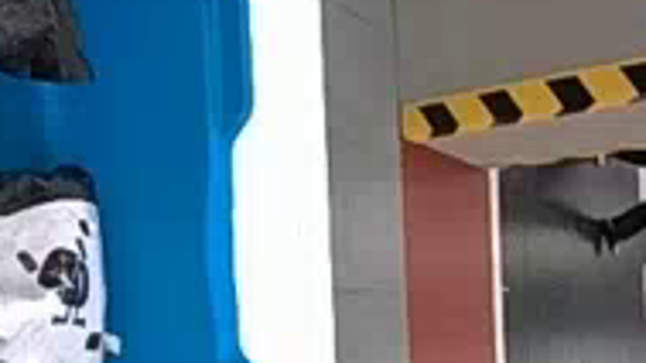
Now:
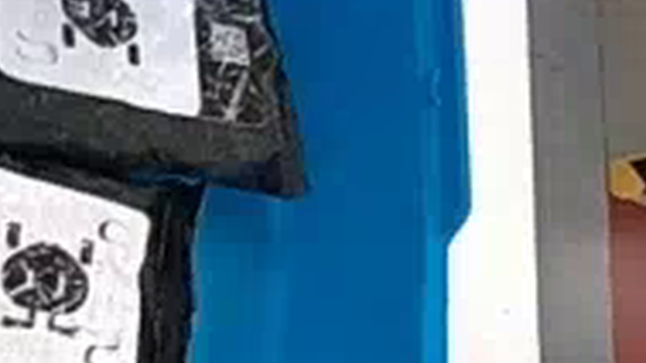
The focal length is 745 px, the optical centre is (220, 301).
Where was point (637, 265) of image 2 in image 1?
[425, 204]
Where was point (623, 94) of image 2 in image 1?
[412, 42]
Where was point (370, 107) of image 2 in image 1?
out of view
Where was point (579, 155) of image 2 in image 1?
[374, 99]
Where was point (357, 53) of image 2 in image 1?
out of view
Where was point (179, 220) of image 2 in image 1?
out of view
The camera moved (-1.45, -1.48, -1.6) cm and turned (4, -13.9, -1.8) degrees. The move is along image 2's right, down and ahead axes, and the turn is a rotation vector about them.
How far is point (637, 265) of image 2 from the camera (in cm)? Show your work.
Same point in image 1: (425, 204)
Lens distortion: small
Corrected for the turn = (425, 204) rotated by (-4, 13.9, 1.8) degrees = (638, 259)
Shift in y = 259 - 265 = -6 px, too small to triangulate
Estimated depth ≈ 229.6 cm
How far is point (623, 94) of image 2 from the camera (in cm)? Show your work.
Same point in image 1: (412, 42)
Lens distortion: small
Corrected for the turn = (412, 42) rotated by (-4, 13.9, 1.8) degrees = (623, 86)
Shift in y = 86 - 94 = -8 px, too small to triangulate
Estimated depth ≈ 213.7 cm
